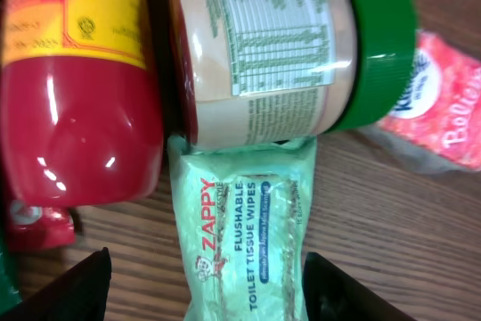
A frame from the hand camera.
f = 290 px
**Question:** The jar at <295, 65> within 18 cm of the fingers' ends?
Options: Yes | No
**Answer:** Yes

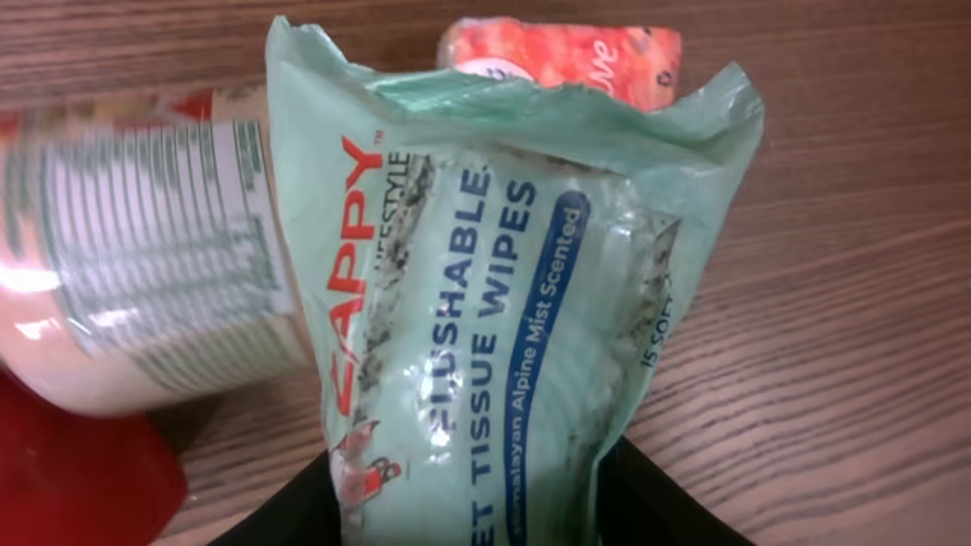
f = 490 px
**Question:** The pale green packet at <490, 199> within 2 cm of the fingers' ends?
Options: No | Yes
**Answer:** No

